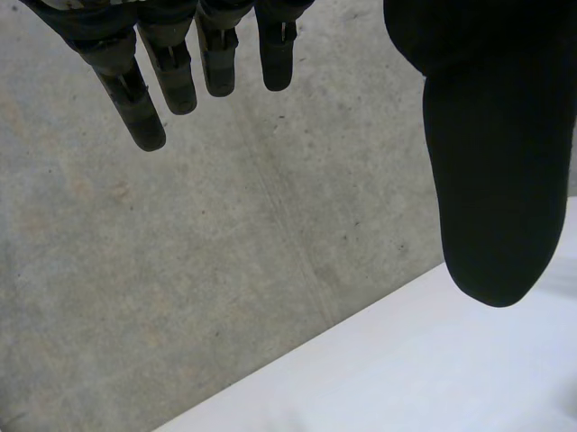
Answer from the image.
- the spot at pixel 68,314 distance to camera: 59.1 centimetres
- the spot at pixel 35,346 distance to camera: 57.9 centimetres
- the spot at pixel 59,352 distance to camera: 58.8 centimetres
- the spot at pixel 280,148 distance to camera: 69.1 centimetres
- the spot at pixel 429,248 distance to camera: 78.2 centimetres
